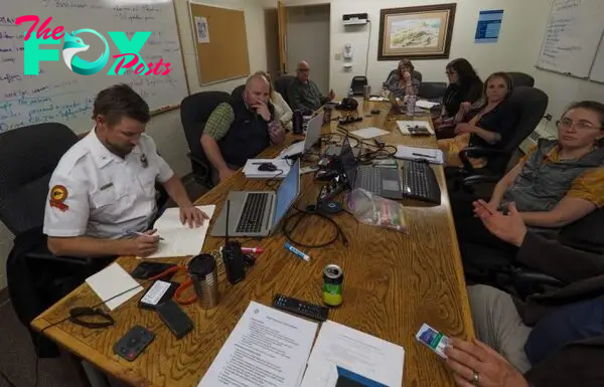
By my estimate, the spot at pixel x=51, y=106 is two hundred one centimetres from the camera.
The camera sees the laptop computer at x=259, y=208 at a depth of one hundred thirty-six centimetres.
The z-distance from the camera to the spot at pixel x=130, y=122 is one hundred twenty-six centimetres.
